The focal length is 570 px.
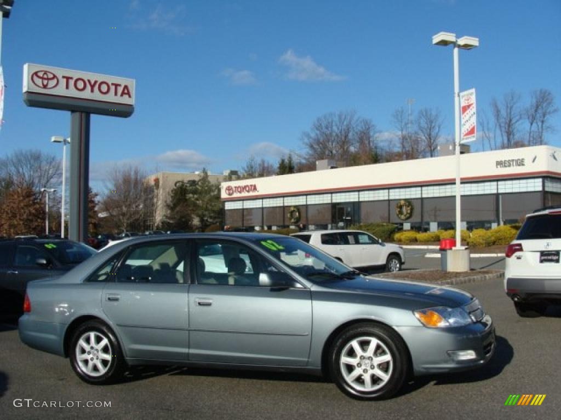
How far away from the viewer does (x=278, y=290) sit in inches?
218

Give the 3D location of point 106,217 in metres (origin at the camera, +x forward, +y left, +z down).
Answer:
(64.06, 19.45, 0.82)

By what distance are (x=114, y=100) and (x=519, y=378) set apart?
20578 mm

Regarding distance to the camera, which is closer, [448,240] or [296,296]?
[296,296]

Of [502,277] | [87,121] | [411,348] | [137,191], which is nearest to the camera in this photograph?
[411,348]

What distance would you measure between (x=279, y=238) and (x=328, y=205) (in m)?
40.2

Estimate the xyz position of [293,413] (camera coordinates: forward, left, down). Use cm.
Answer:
(500, -11, 178)

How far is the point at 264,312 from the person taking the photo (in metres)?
5.50

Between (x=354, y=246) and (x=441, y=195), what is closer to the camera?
(x=354, y=246)

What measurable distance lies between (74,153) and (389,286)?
19.0 m

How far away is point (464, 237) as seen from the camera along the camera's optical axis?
3172 cm

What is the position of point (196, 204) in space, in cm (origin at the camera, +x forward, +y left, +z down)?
(6994, 1023, -70)

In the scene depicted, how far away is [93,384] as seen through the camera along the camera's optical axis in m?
6.09

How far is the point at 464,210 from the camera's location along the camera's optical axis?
36.8m

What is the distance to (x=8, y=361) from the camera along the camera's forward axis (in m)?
7.32

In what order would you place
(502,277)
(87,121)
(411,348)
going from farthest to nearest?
(87,121) → (502,277) → (411,348)

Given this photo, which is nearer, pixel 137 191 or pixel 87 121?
pixel 87 121

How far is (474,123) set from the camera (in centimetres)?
1719

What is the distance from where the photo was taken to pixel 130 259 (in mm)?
6359

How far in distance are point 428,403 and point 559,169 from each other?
32.6 meters

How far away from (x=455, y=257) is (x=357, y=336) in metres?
12.4

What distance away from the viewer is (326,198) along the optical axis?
46750mm

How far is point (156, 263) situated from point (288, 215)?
43676 mm
